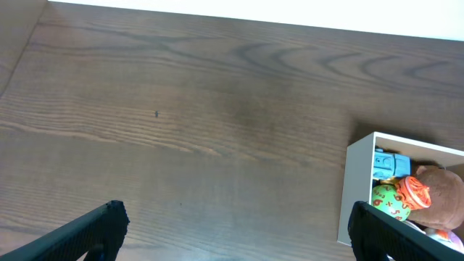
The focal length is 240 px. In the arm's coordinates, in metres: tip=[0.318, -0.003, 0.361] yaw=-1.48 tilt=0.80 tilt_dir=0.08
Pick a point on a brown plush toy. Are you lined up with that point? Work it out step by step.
Brown plush toy: pixel (442, 217)
Where the gripper would land if lowered vertically: (230, 214)
Error right in the image ≈ 0.337 m
Error up in the image ≈ -0.002 m
Image right, in the arm's axes = (cos(yaw), sin(yaw)) = (cos(-1.48), sin(-1.48)) = (0.091, -0.996)
Image up, in the arm's axes = (-sin(yaw), cos(yaw)) = (0.996, 0.091)
Move = error right · image right + error up · image up = 0.337 · (0.091, -0.996) + (-0.002) · (0.996, 0.091) = (0.029, -0.336) m
New position = tip + move = (0.318, -0.003) + (0.029, -0.336) = (0.347, -0.339) m
Length of the move = √(0.029² + (-0.336)²) = 0.337 m
Lined up (within 0.02 m)? 0.337 ≥ 0.02, so no
